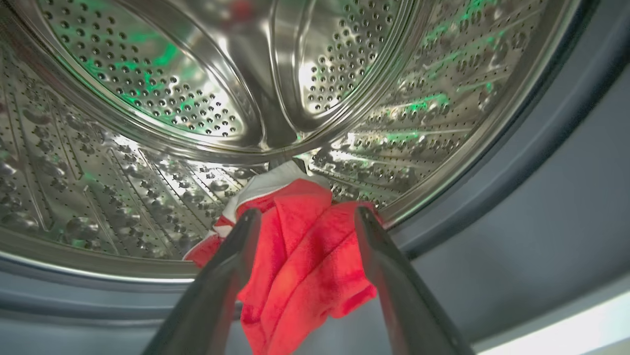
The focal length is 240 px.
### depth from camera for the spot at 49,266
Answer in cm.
15.1

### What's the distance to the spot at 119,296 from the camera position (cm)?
15.8

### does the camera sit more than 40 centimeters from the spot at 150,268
No.

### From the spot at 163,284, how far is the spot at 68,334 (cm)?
5.6

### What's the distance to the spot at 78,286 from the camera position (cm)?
15.2

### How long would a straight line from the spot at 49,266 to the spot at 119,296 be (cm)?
5.1

